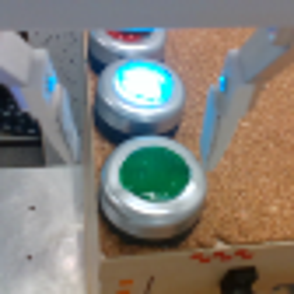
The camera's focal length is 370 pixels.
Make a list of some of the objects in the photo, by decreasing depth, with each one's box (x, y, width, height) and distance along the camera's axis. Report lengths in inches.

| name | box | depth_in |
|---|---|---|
| black knob | [220, 266, 39, 28] | 11.4 |
| glowing blue button | [116, 60, 59, 45] | 10.7 |
| green push button | [119, 147, 70, 56] | 9.0 |

